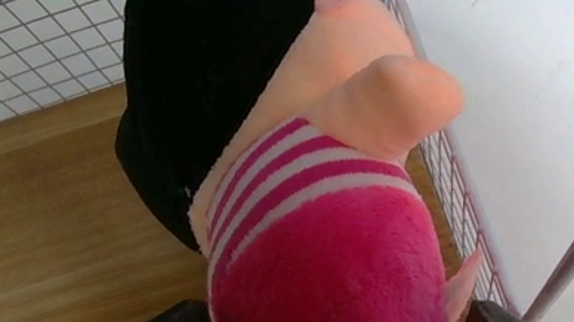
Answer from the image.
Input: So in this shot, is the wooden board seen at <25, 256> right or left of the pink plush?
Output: left
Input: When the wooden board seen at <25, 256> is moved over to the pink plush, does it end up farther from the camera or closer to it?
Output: closer
